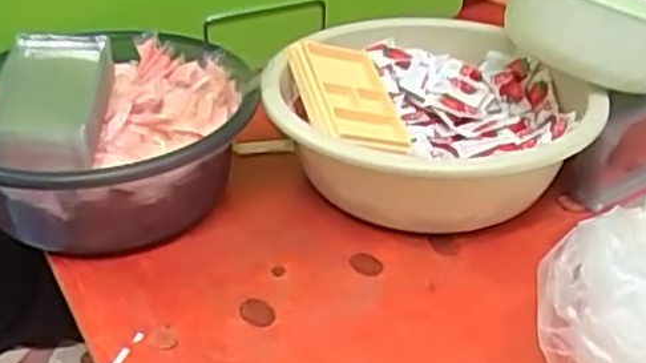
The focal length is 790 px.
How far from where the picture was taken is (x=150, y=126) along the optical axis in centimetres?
66.9

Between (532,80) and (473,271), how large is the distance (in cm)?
22.0

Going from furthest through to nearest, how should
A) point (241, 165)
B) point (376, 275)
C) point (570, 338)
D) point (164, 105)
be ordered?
point (241, 165) → point (164, 105) → point (376, 275) → point (570, 338)

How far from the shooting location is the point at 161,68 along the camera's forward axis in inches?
28.75

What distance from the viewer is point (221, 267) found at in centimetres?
62.8

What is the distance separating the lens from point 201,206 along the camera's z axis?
0.64 meters

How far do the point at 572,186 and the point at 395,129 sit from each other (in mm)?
166

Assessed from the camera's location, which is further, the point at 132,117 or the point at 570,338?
the point at 132,117

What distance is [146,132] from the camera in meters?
0.67

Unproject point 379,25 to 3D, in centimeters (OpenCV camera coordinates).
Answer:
(5.6, -15.3, 77.9)

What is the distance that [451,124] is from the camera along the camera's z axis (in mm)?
719

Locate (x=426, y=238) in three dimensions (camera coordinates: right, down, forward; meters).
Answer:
(0.085, 0.047, 0.653)

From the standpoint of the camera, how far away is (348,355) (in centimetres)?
54.2

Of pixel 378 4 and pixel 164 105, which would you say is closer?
pixel 164 105

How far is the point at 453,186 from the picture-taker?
590 mm

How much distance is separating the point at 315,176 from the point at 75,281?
20.8 centimetres

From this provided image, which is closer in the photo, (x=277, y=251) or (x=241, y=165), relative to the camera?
(x=277, y=251)

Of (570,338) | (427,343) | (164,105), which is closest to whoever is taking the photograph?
(570,338)

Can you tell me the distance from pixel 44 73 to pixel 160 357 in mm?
319

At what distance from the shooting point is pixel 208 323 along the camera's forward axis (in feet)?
1.86

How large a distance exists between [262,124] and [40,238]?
23.5 centimetres

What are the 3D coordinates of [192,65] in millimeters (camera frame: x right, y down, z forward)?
(-120, -106, 721)

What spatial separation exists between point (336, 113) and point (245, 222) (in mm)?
123
